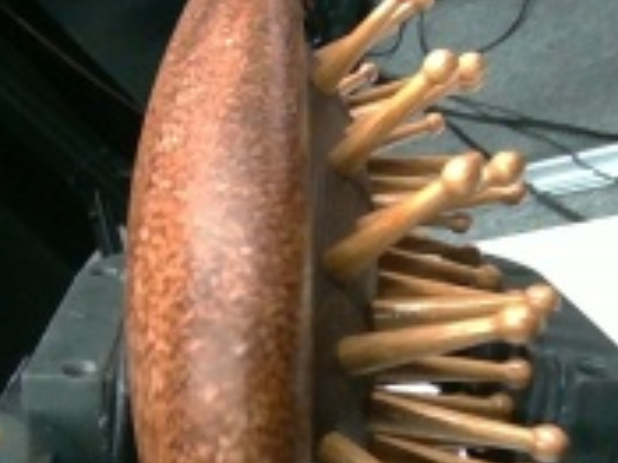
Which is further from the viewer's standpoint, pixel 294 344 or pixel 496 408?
pixel 496 408

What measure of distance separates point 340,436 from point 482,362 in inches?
0.69

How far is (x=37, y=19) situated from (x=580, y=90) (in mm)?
1009

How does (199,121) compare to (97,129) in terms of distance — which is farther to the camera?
(97,129)

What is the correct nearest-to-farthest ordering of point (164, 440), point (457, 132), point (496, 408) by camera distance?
1. point (164, 440)
2. point (496, 408)
3. point (457, 132)

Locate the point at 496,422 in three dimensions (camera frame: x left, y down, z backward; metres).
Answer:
(-0.019, 0.020, -0.080)

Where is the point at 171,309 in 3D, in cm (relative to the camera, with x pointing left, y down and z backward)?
(1.2, 0.6, -6.3)

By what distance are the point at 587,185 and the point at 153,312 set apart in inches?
50.55

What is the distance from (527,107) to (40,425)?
1.45 metres

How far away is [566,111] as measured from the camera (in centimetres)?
137.4

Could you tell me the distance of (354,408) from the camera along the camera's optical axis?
8.1 cm

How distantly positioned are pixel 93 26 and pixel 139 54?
11.1 centimetres

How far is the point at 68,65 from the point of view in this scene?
1498 millimetres

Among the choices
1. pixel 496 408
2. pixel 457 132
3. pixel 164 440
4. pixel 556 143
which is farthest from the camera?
pixel 457 132

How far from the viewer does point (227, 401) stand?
0.197ft

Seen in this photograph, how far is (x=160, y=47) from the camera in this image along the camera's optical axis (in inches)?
62.34

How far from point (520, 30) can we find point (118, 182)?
0.87 metres

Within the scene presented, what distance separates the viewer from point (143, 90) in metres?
1.62

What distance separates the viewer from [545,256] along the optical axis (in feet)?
1.48

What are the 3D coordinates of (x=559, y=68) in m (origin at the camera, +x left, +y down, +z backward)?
(-0.450, -0.293, -1.451)

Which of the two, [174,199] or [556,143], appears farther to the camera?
[556,143]

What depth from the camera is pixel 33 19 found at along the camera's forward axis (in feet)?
4.76

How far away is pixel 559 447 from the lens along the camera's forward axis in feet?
0.25
